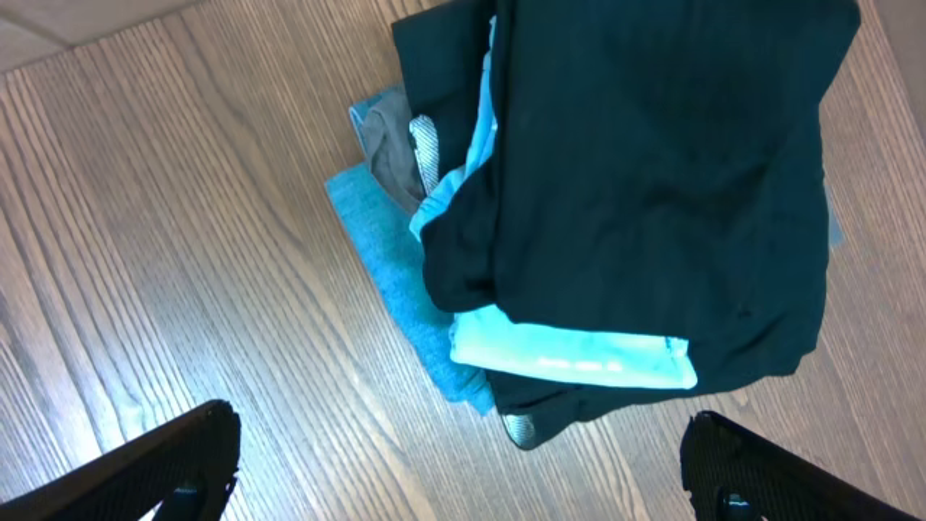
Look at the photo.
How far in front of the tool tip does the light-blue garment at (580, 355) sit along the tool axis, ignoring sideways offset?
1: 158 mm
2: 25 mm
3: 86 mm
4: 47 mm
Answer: 1
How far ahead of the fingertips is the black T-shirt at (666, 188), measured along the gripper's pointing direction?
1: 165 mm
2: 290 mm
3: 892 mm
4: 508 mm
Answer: 1
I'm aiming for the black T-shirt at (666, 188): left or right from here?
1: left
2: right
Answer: 2
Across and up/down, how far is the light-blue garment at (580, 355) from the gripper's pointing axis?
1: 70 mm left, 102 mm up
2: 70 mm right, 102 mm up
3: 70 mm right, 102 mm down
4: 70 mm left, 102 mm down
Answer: 3
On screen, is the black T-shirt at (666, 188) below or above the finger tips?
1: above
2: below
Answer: 1
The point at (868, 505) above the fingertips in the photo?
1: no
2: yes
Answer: 1
